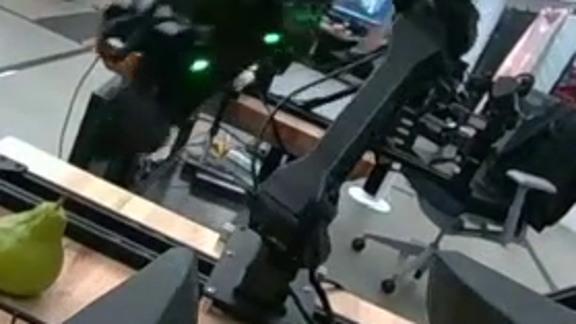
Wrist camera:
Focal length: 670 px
Depth estimate for point 58,91, please.
3.97 metres.
Report the depth value at point 442,289.
0.10 metres.
Which one is closer to the lens, point 533,155 or point 257,304, in this image?
Point 257,304 is closer.
camera to point 345,254 distance pls
3.21 metres from the camera.
Next, the distance between point 399,273 and point 442,289.
Looks like 3.19 metres.
Any idea how far point 234,267 is from point 533,155?
I get 2.71 metres.
What's the z-distance of point 234,267 from the camera?
0.80 metres from the camera.
